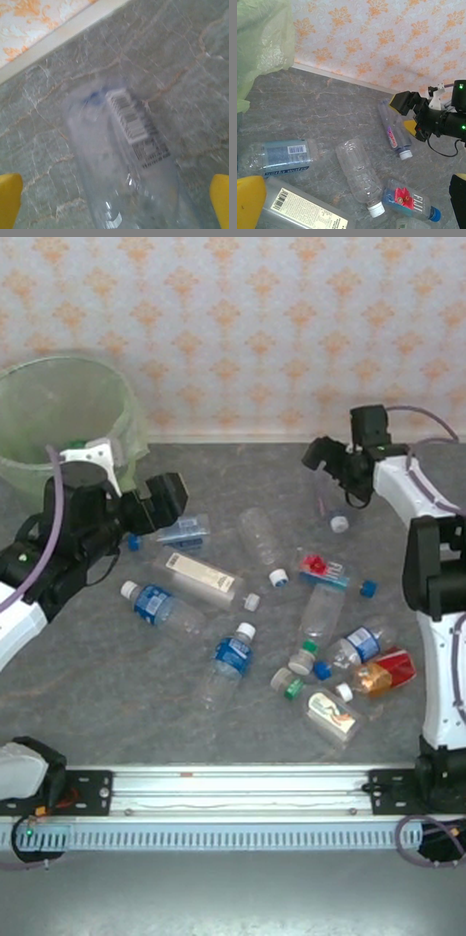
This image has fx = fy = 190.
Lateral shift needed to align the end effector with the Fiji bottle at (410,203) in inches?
4.6 to the right
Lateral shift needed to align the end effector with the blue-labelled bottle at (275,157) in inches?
5.4 to the left
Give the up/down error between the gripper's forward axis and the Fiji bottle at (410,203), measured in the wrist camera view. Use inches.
10.9 down
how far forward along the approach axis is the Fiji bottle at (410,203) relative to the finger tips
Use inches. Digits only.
8.4
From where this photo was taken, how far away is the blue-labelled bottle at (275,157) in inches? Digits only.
12.5
